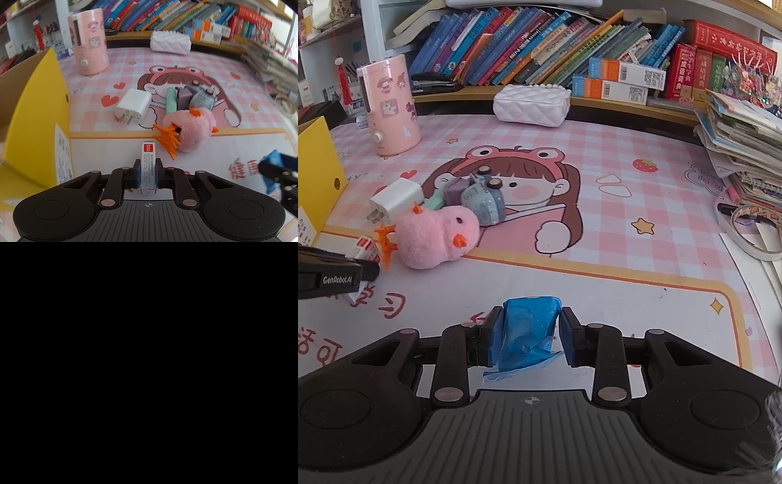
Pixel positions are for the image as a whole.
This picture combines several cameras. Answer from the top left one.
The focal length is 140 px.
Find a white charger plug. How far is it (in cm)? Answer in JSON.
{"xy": [133, 106], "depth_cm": 20.0}
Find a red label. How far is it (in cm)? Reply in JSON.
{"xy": [148, 147], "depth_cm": 13.7}
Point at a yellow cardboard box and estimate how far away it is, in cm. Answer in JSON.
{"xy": [37, 112], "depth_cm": 10.3}
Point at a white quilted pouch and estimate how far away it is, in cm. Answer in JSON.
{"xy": [170, 42], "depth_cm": 34.9}
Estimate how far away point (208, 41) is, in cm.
41.6
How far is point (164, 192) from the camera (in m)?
0.150
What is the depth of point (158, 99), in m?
0.252
